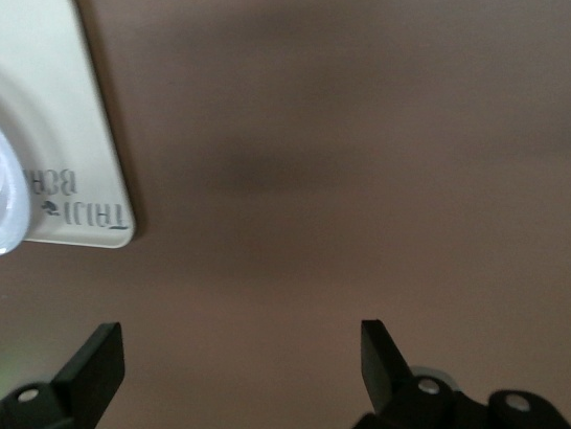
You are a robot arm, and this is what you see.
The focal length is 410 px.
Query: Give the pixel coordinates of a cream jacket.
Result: cream jacket not visible
Query: how should the end effector move to reach the tray at (48, 52), relative to itself
(Unit: cm) No need to be exact. Say it as you would aloud.
Result: eighteen centimetres to the left; fifteen centimetres up; twenty-one centimetres forward
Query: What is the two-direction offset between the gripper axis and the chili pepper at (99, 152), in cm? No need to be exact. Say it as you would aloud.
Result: not in view
